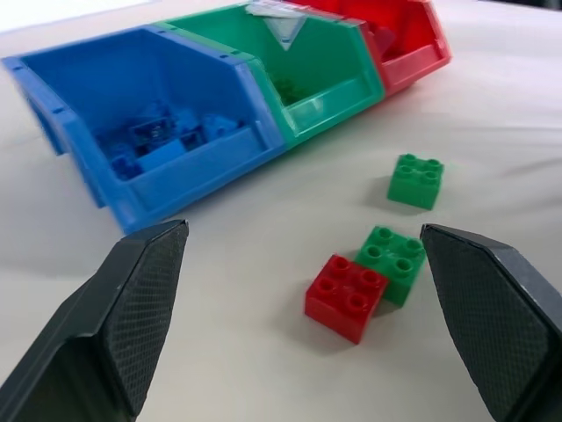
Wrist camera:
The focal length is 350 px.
Report the depth value at the surface at x=133, y=129. (Unit: cm)
=> 28.9
Which one is deeper in the image, the surface at x=256, y=134 or the surface at x=414, y=88?
=> surface at x=414, y=88
What distance is the surface at x=480, y=222 from the camera at in cm?
=> 23.1
need distance the surface at x=443, y=272 to the surface at x=256, y=134
(Unit: cm)
=> 17.3
How far away from the viewer does the surface at x=20, y=58 sit in cm?
=> 24.8
Now find how far the surface at x=371, y=170 is from the surface at x=133, y=129. (Unit: cm)
=> 20.0
What's the distance from my viewpoint to the surface at x=443, y=272 in cm?
=> 9.1
